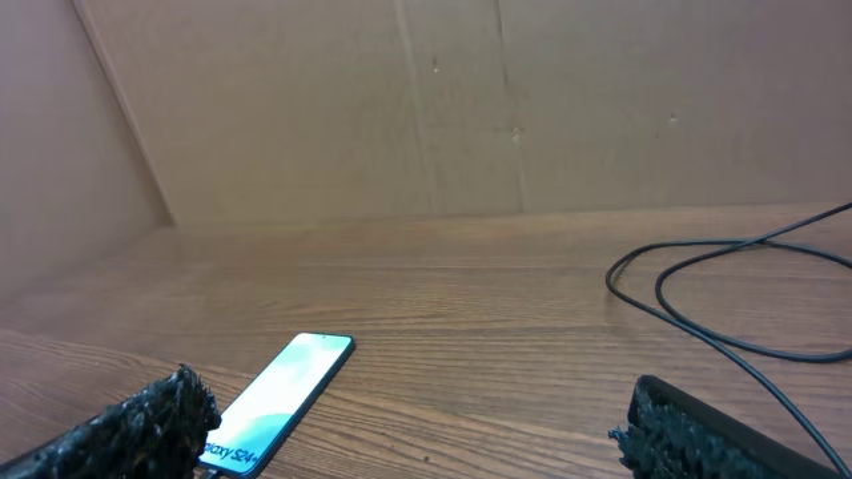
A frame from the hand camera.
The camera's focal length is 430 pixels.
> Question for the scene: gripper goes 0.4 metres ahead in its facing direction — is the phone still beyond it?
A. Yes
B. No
B.
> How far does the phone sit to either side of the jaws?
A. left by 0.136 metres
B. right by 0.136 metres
A.
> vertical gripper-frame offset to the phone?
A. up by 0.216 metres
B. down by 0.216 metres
B.
